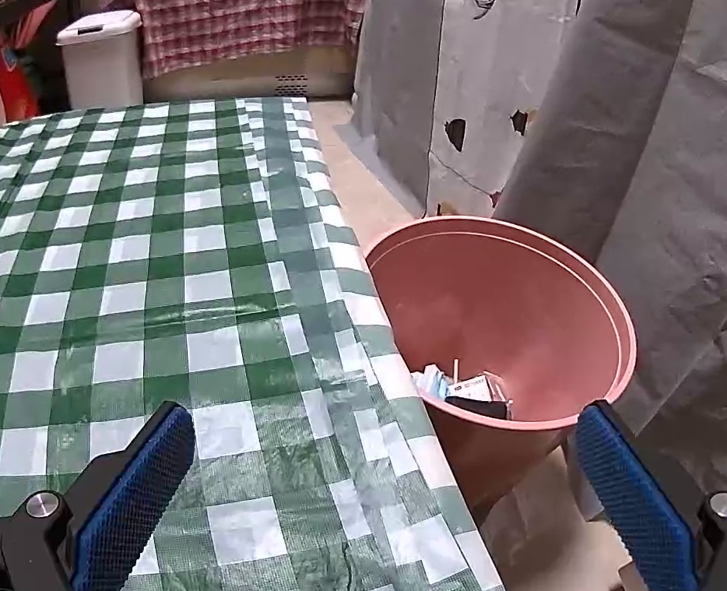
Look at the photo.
camera range to the point at (x=702, y=543): 2.2 inches
3D distance between the point at (x=363, y=57) and the point at (x=702, y=543): 52.0 inches
the point at (x=671, y=481) distance from the point at (x=644, y=336): 16.9 inches
camera-to-point at (x=544, y=222) distance: 20.9 inches
nearer item, the point at (x=172, y=125) vs the point at (x=19, y=329): The point at (x=19, y=329)
the point at (x=363, y=57) depth from viewpoint: 46.6 inches
the point at (x=671, y=481)/the point at (x=644, y=336) farther from lens: The point at (x=644, y=336)
point-to-point distance the point at (x=172, y=125)–the point at (x=19, y=329): 13.1 inches
